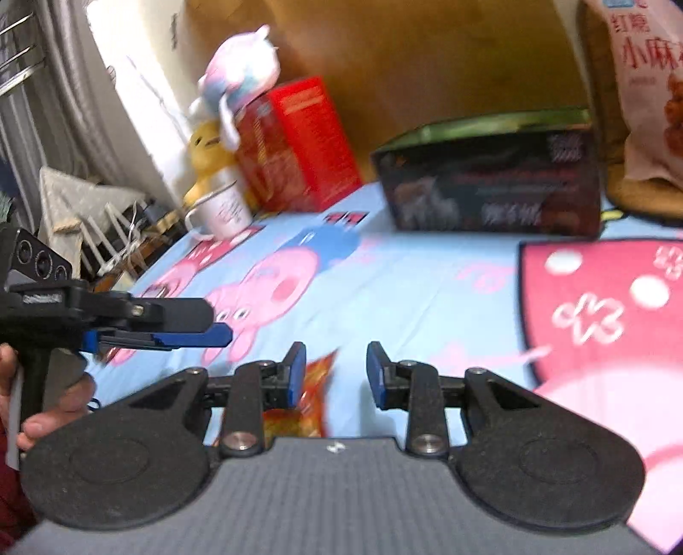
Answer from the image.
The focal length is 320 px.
The red carton seen at [295, 145] is at a depth of 42cm.
The white mug seen at [222, 209] is at a depth of 52cm.
The dark box seen at [491, 179] is at a depth of 21cm.
The point at [485, 289] is at a depth of 19cm.
The point at [389, 311] is at a depth of 22cm.
